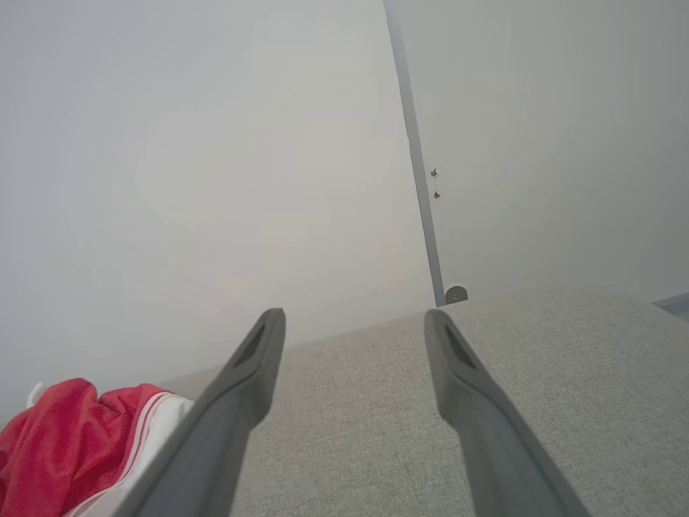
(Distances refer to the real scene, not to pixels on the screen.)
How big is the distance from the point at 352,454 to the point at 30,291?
1.934ft

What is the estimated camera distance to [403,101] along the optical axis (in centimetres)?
55.2

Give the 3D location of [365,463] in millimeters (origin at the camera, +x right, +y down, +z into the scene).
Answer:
(15, 143, 248)

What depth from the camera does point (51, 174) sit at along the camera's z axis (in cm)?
51.8

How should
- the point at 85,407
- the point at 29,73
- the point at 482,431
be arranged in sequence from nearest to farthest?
the point at 482,431 < the point at 85,407 < the point at 29,73

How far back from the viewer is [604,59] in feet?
1.928

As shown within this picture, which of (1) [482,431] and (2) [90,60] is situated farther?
(2) [90,60]

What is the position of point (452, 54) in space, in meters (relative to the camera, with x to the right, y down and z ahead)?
(0.175, -0.330, 0.570)

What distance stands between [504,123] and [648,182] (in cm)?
31.5

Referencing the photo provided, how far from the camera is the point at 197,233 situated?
0.561 m

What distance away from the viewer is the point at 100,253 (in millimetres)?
554

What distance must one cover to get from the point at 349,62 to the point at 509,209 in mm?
376

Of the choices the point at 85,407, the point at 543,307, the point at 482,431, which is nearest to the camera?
the point at 482,431

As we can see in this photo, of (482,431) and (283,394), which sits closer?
(482,431)

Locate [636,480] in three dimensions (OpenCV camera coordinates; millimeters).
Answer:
(166, 126, 193)

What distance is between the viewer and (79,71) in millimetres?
489

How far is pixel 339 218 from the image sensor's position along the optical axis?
57.7 cm

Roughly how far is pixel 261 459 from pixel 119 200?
45.1 centimetres

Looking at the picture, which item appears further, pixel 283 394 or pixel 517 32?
pixel 517 32

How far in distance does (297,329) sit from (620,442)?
0.476 m

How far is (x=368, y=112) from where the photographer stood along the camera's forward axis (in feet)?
1.773

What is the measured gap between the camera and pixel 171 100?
0.511 meters

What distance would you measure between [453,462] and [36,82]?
0.678 meters
